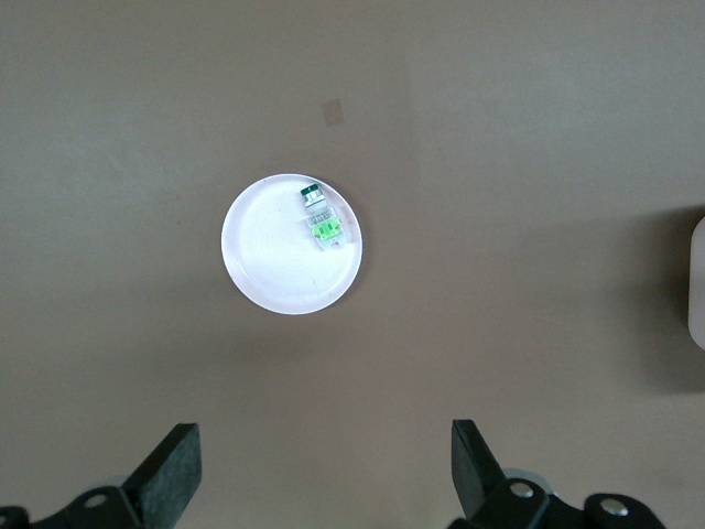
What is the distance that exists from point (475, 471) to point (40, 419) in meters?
0.750

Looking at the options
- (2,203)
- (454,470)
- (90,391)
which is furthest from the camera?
(90,391)

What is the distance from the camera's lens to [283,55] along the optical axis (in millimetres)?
527

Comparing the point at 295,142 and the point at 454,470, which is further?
the point at 295,142

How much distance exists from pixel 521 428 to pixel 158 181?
1.991 feet

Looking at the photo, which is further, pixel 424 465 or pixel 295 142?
pixel 424 465

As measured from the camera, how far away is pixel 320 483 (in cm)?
63.9

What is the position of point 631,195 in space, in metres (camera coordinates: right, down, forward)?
(0.351, -0.094, 0.538)

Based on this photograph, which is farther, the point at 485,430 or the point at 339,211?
the point at 485,430

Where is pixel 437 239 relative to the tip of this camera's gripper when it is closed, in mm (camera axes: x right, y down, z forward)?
(118, -101, 396)

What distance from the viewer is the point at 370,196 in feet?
1.819

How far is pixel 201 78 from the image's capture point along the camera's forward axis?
0.537 meters

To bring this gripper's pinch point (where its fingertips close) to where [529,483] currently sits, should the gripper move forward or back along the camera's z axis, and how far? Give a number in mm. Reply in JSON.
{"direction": "back", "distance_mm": 58}

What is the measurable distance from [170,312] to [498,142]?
0.496 m

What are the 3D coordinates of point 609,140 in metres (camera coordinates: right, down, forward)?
(0.316, -0.160, 0.527)

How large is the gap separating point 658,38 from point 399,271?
41.5 cm

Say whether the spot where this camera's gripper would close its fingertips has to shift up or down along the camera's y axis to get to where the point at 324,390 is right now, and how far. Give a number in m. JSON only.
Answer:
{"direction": "down", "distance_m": 0.111}

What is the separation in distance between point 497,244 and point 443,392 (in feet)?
0.723

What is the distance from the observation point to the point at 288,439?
62.7 cm

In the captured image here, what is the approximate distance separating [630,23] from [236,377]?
0.677 meters

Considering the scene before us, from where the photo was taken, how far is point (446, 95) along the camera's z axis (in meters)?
0.526

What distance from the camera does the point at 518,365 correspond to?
1.929 feet

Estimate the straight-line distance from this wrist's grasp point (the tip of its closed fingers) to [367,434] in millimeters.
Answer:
490

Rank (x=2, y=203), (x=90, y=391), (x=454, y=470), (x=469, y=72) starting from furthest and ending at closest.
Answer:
(x=90, y=391) → (x=2, y=203) → (x=469, y=72) → (x=454, y=470)

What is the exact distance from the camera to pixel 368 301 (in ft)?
1.907

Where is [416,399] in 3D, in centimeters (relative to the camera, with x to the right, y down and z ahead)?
(8.7, 18.5, 60.5)

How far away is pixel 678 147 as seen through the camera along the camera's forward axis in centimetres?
52.5
